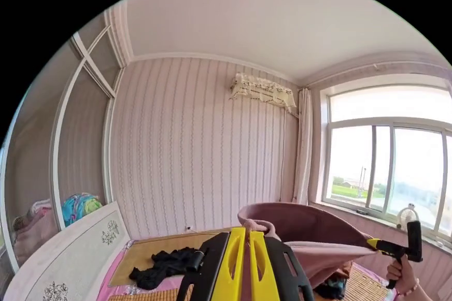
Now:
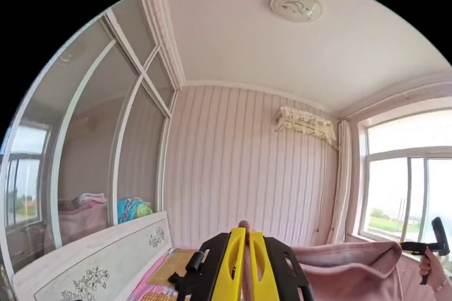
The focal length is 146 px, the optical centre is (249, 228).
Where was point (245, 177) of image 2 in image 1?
[199, 151]
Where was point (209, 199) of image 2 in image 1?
[161, 179]
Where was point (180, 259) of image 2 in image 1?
[139, 252]
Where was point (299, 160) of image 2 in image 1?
[257, 128]
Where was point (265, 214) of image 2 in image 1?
[223, 188]
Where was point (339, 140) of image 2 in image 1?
[300, 107]
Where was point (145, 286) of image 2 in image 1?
[107, 289]
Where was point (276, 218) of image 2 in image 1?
[235, 191]
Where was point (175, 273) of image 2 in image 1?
[135, 269]
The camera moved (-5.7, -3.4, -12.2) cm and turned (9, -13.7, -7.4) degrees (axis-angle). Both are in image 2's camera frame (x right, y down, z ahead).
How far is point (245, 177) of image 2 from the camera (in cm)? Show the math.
In image 1: (199, 151)
Lens distortion: too large to triangulate
Depth by eye: about 204.1 cm
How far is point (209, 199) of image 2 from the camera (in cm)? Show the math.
In image 1: (161, 179)
Lens distortion: too large to triangulate
Depth by eye: about 199.9 cm
